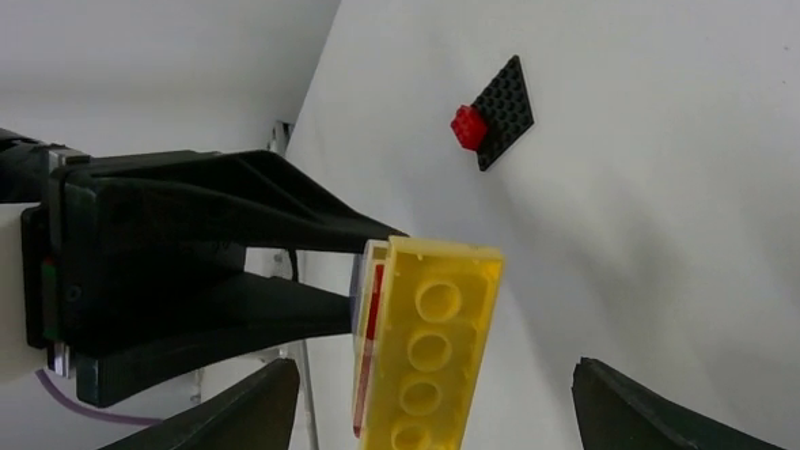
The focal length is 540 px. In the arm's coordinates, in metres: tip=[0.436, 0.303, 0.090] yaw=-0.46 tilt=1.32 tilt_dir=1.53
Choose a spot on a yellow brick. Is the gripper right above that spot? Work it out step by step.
Yellow brick: at (424, 375)
Spot straight below the gripper: (461, 372)
Gap right in the image ≈ -0.009 m
Gap up in the image ≈ -0.001 m
Image right, in the arm's axes = (cos(yaw), sin(yaw)) = (cos(-0.46), sin(-0.46)) = (0.896, -0.444)
Image up, in the arm's axes = (-sin(yaw), cos(yaw)) = (0.444, 0.896)
Move = gap right · image right + gap up · image up = -0.009 · (0.896, -0.444) + (-0.001) · (0.444, 0.896) = (-0.009, 0.003) m
Target = tip + move = (0.436, 0.303) + (-0.009, 0.003) = (0.427, 0.306) m
Length of the move = √((-0.009)² + 0.003²) = 0.009 m
Lined up (within 0.02 m)? 0.009 < 0.02, so yes
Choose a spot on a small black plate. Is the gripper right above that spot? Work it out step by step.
Small black plate: at (505, 108)
Spot straight below the gripper: (461, 372)
Gap right in the image ≈ -0.083 m (measured parallel to the ground, though from here the point appears right of the landing spot)
Gap up in the image ≈ 0.160 m
Image right, in the arm's axes = (cos(yaw), sin(yaw)) = (cos(-0.46), sin(-0.46)) = (0.896, -0.444)
Image up, in the arm's axes = (-sin(yaw), cos(yaw)) = (0.444, 0.896)
Move = gap right · image right + gap up · image up = -0.083 · (0.896, -0.444) + 0.160 · (0.444, 0.896) = (-0.003, 0.180) m
Target = tip + move = (0.436, 0.303) + (-0.003, 0.180) = (0.433, 0.483) m
Length of the move = √((-0.003)² + 0.180²) = 0.180 m
Lined up (within 0.02 m)? 0.180 ≥ 0.02, so no
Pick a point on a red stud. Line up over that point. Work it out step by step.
Red stud: at (469, 125)
Spot straight below the gripper: (461, 372)
Gap right in the image ≈ -0.105 m
Gap up in the image ≈ 0.156 m
Image right, in the arm's axes = (cos(yaw), sin(yaw)) = (cos(-0.46), sin(-0.46)) = (0.896, -0.444)
Image up, in the arm's axes = (-sin(yaw), cos(yaw)) = (0.444, 0.896)
Move = gap right · image right + gap up · image up = -0.105 · (0.896, -0.444) + 0.156 · (0.444, 0.896) = (-0.025, 0.186) m
Target = tip + move = (0.436, 0.303) + (-0.025, 0.186) = (0.411, 0.489) m
Length of the move = √((-0.025)² + 0.186²) = 0.188 m
Lined up before the move (within 0.02 m)? 0.188 ≥ 0.02, so no
